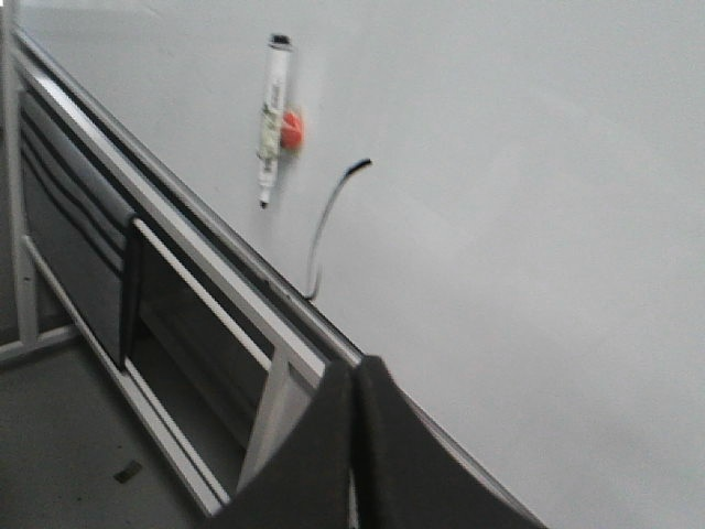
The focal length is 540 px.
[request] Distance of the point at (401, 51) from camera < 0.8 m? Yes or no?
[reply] Yes.
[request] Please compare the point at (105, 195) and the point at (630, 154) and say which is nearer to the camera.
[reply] It's the point at (630, 154).
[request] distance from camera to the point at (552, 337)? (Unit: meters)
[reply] The point at (552, 337) sits about 0.308 m away.
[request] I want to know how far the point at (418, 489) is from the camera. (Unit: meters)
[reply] I'd say 0.067 m.
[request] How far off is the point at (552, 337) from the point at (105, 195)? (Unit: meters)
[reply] 0.605 m
